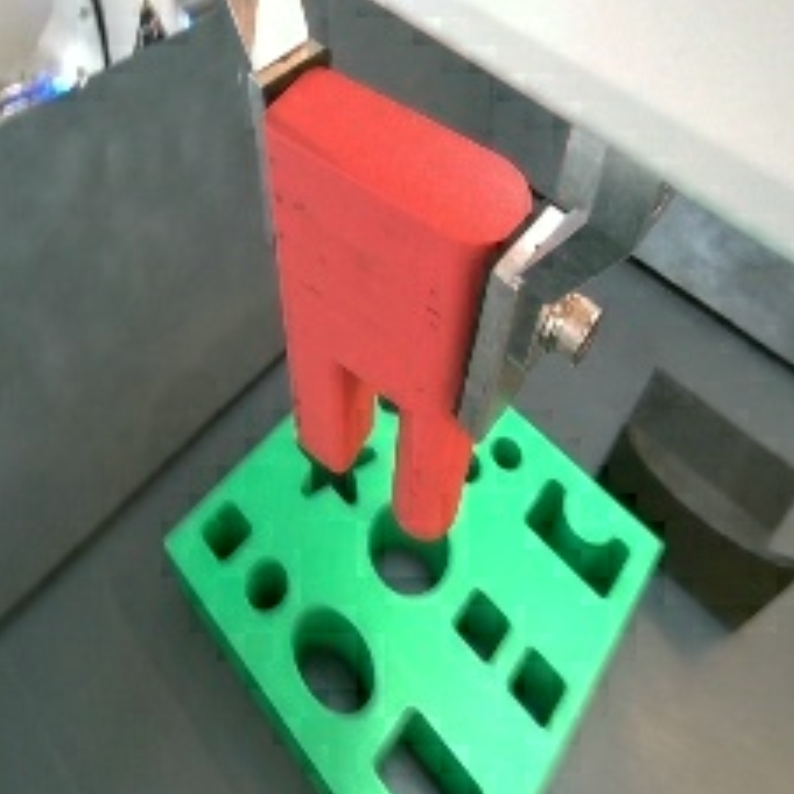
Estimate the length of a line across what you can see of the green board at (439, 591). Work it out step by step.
Physical size ~ 23.0 cm
Edge pixels: (292, 739), (569, 462)
Apparent size = sqrt((569 - 292)**2 + (739 - 462)**2) = 392 px
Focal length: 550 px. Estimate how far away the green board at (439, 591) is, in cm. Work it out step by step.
Depth = focal length * physical size / apparent size = 550 * 23.0 / 392 = 32.3 cm
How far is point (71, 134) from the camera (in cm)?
35.7
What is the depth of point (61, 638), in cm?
36.2
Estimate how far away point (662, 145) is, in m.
0.068
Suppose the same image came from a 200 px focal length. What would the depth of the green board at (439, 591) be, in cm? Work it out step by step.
Depth = focal length * physical size / apparent size = 200 * 23.0 / 392 = 11.7 cm
